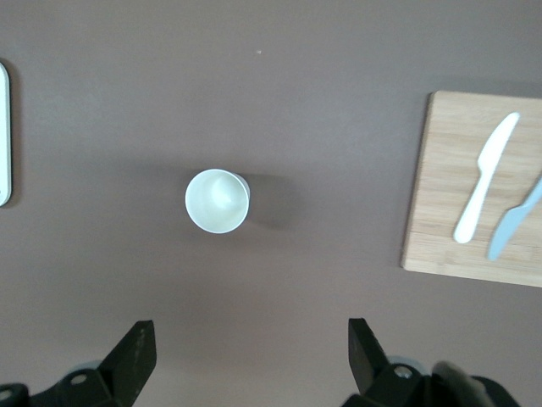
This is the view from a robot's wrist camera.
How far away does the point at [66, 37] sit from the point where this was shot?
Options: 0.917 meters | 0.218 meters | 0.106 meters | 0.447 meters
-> 0.447 meters
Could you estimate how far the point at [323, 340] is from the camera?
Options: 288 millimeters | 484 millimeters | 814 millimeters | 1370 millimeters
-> 484 millimeters
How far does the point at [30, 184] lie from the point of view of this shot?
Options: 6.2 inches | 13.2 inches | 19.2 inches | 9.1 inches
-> 19.2 inches
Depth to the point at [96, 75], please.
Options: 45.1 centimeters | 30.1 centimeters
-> 45.1 centimeters
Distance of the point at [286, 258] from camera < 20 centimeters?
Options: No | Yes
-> No
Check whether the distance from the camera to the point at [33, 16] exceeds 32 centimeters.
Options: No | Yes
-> Yes
